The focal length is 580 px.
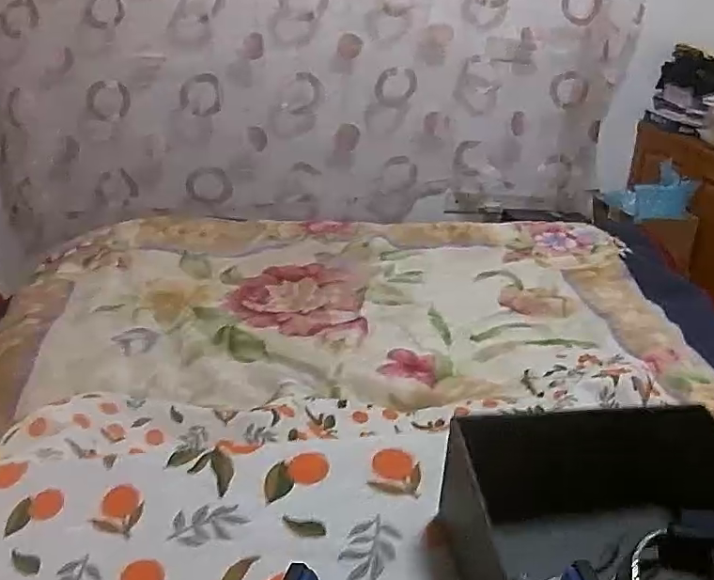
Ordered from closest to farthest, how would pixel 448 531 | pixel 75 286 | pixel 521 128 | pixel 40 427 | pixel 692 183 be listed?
pixel 448 531
pixel 40 427
pixel 75 286
pixel 692 183
pixel 521 128

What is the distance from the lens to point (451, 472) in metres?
0.227

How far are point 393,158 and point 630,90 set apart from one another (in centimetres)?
97.9

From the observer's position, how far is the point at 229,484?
0.883 ft

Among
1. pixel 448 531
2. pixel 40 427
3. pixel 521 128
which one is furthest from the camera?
pixel 521 128

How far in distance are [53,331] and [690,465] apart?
92.9cm

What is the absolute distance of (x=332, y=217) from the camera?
2120 millimetres

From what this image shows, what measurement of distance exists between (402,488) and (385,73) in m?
1.858

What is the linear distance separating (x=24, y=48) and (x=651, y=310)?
6.752 feet

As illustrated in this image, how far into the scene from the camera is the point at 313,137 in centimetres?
198.2

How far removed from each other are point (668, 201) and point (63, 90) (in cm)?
207.3

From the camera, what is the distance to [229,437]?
58.2cm

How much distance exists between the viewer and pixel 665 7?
1.856 metres

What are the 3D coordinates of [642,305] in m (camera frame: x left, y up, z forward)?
(-0.569, -0.012, 1.070)

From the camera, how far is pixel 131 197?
1959mm

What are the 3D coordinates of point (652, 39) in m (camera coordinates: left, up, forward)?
(-1.084, 1.058, 1.924)

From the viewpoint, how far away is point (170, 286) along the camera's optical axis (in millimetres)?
1089

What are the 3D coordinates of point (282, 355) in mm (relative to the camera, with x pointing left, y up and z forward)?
(115, -98, 884)

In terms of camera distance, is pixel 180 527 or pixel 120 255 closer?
pixel 180 527

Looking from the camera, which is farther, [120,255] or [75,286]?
[120,255]

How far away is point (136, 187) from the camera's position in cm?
194.7

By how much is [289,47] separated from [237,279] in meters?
1.051

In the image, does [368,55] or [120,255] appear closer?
[120,255]
